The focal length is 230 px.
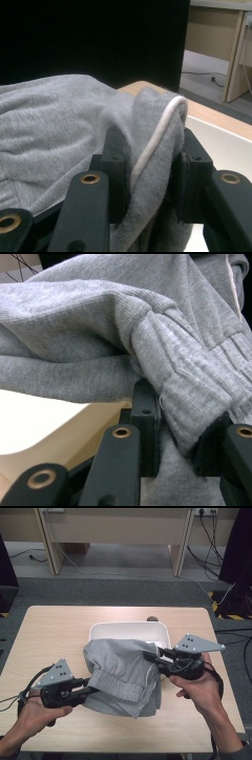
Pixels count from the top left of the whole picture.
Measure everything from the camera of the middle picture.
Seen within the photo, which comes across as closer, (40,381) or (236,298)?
(40,381)

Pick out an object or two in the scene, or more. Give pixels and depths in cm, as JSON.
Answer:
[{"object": "grey garment", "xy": [87, 333], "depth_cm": 10.7}, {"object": "white tub", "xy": [7, 423], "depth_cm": 32.0}]

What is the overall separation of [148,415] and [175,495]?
0.100 ft

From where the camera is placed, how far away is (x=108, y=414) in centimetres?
32.6

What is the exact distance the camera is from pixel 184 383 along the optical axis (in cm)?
8.2

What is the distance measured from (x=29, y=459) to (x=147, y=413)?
7.48 inches

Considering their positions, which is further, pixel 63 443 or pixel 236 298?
pixel 63 443

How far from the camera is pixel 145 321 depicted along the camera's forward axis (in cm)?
9.1

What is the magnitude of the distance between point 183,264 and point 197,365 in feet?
0.354

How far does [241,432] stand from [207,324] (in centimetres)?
9.4

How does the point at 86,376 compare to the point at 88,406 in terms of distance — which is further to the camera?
the point at 88,406

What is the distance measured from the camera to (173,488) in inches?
3.10

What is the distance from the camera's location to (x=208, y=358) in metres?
0.086

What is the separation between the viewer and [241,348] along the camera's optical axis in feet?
0.418

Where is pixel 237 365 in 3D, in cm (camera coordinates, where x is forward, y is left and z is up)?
(12.1, -6.2, 0.8)

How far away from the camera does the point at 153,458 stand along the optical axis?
79 millimetres

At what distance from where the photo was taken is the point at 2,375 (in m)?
0.105

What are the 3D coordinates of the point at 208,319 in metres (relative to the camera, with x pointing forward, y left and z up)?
(0.145, -0.054, 0.040)
